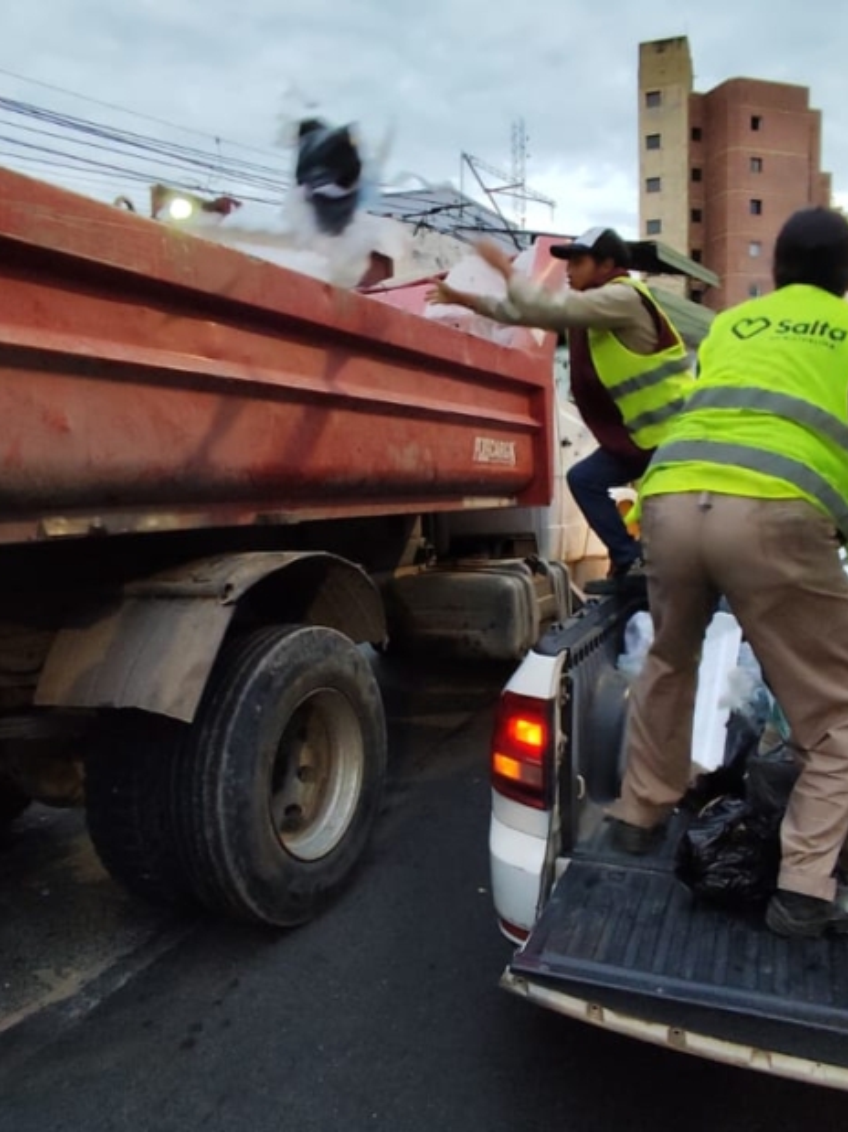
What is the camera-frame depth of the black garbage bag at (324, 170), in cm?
319.8
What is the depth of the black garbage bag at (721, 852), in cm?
232.4
